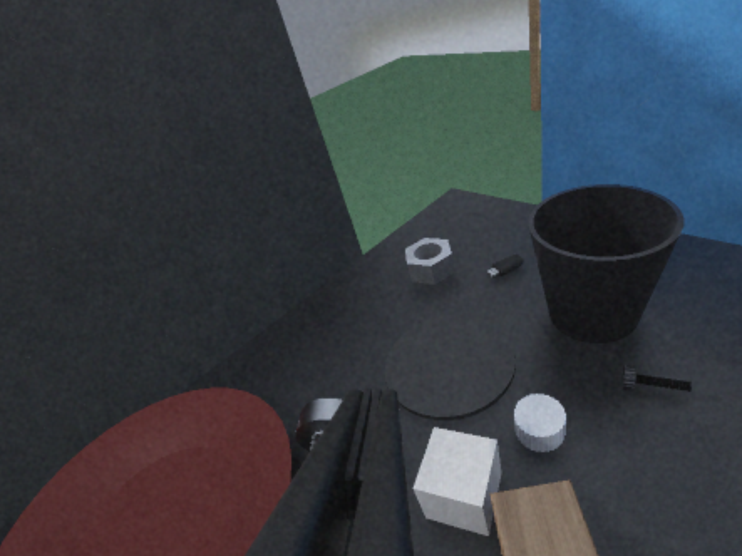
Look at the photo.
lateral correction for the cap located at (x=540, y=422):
right
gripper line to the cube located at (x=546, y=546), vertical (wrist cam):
down by 8.7 cm
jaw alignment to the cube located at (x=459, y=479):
right by 3.0 cm, then down by 8.4 cm
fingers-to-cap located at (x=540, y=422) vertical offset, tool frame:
down by 8.0 cm
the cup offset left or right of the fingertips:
right by 11.3 cm
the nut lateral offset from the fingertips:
right by 2.3 cm
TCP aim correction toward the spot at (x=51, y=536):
left by 19.6 cm, then down by 14.7 cm
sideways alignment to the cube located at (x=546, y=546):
right by 6.1 cm
